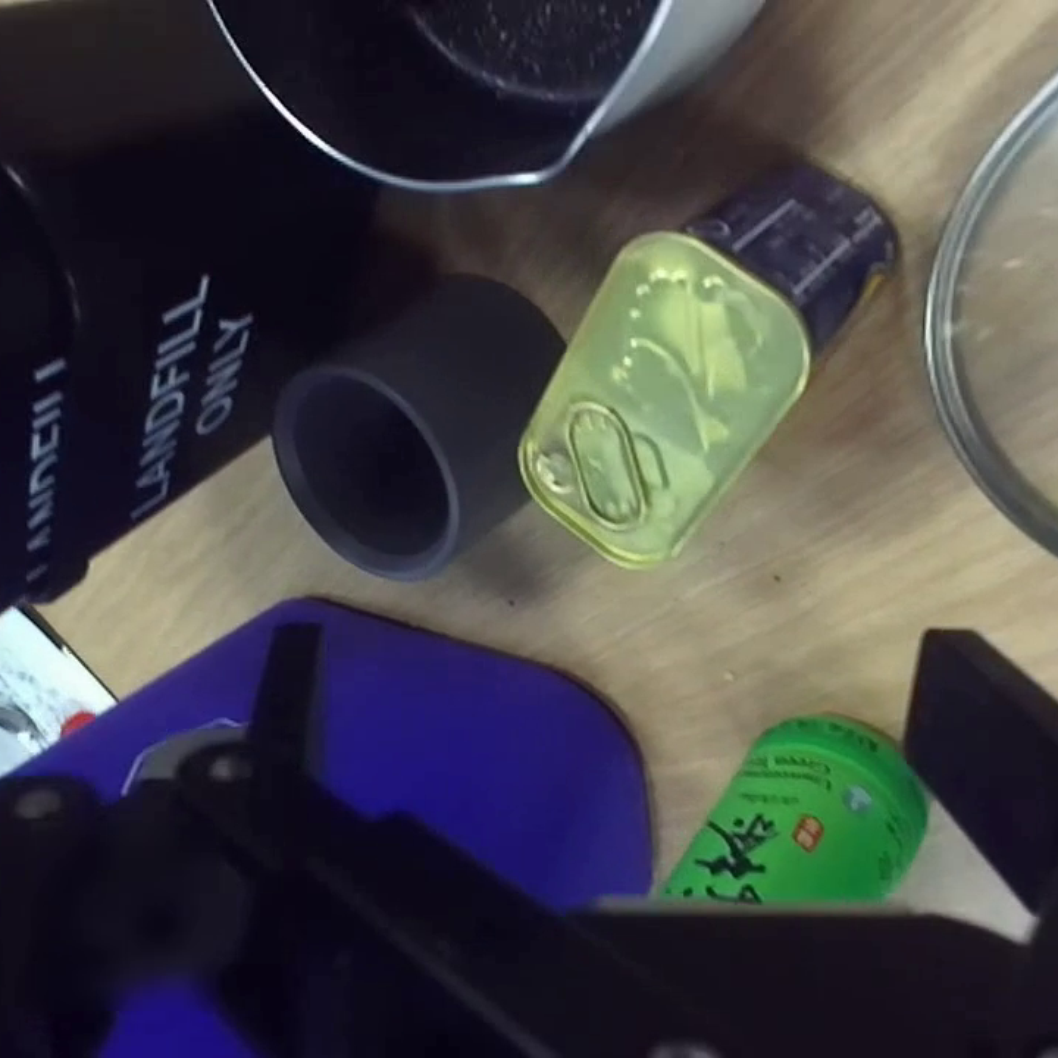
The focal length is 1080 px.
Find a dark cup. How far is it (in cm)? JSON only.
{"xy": [485, 390], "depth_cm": 36.7}
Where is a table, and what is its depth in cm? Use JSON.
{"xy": [835, 588], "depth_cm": 36.7}
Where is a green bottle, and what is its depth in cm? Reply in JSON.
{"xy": [794, 823], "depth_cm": 35.1}
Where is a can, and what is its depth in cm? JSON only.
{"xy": [706, 397], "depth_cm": 27.0}
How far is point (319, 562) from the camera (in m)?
0.56
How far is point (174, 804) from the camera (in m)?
0.11
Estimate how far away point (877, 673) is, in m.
0.37
